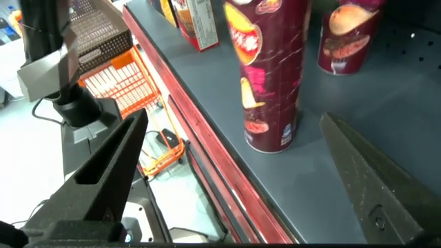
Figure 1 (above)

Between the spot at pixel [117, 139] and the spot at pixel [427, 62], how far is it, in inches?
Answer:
Around 16.6 in.
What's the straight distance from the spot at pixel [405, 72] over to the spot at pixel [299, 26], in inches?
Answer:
Around 11.2 in.
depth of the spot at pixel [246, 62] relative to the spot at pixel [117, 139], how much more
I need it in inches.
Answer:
Around 3.9 in.
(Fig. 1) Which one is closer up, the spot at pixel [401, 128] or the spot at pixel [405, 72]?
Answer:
The spot at pixel [401, 128].
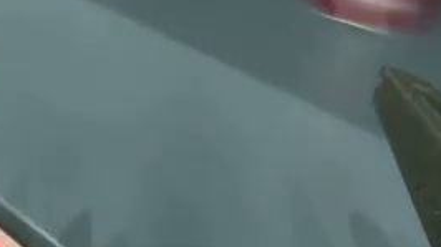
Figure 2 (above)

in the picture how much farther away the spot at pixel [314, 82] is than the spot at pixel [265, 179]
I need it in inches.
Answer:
Around 1.5 in.
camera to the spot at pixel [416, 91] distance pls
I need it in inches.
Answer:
Around 4.5 in.
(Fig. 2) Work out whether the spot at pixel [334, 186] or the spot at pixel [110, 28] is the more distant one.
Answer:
The spot at pixel [110, 28].
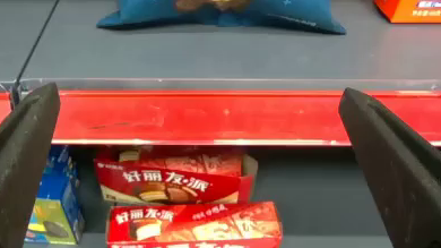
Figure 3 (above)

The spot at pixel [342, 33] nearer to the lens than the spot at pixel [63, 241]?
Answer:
Yes.
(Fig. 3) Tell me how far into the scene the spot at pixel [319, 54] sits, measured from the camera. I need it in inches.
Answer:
Around 11.1 in.
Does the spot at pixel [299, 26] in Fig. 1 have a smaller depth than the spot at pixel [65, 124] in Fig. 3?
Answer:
Yes.
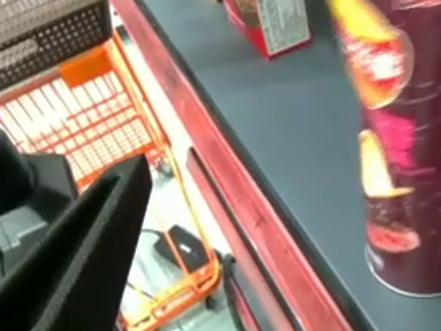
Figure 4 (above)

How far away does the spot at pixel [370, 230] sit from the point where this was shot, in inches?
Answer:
Around 11.0 in.
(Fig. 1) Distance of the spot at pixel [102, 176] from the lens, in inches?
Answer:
Around 3.1 in.
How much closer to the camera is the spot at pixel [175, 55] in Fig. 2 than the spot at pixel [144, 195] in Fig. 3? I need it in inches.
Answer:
14.5 in.
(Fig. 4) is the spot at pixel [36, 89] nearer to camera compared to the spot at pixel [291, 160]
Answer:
No.
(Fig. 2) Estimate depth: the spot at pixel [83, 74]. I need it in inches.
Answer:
Around 9.3 in.
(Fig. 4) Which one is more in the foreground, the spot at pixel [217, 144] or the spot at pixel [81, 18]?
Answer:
The spot at pixel [217, 144].
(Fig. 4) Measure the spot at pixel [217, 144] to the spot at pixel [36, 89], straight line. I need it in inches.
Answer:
Around 19.4 in.
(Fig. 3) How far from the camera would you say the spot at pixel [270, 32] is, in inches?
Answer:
Around 11.8 in.
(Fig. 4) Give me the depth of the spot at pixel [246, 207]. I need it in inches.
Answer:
Around 16.3 in.
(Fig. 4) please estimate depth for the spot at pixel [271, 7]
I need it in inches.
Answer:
Around 18.2 in.
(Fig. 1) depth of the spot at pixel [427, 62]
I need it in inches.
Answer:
Around 12.7 in.
